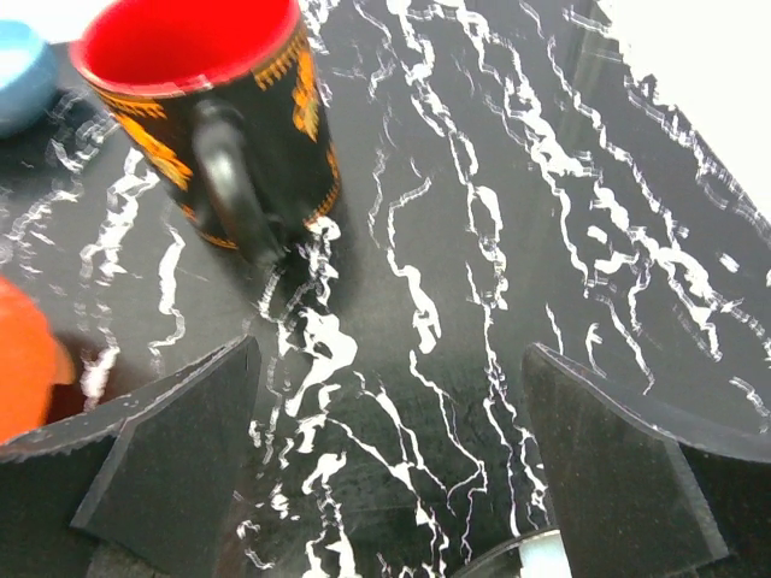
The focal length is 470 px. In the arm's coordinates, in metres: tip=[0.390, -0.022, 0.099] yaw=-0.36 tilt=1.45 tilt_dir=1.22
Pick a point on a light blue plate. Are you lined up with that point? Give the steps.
Light blue plate: pixel (28, 60)
Where the gripper would land if it went straight down: (403, 436)
Error right in the image ≈ -0.259 m
Error up in the image ≈ 0.260 m
Image right, in the arm's axes = (cos(yaw), sin(yaw)) = (cos(-0.36), sin(-0.36)) = (0.936, -0.352)
Image up, in the arm's axes = (-sin(yaw), cos(yaw)) = (0.352, 0.936)
Move = error right * image right + error up * image up = -0.259 * (0.936, -0.352) + 0.260 * (0.352, 0.936) = (-0.151, 0.335) m
Target = tip + move = (0.390, -0.022) + (-0.151, 0.335) = (0.239, 0.313) m
Length of the move = sqrt((-0.151)^2 + 0.335^2) = 0.367 m
Lined up (within 0.02 m)? 0.367 >= 0.02, so no
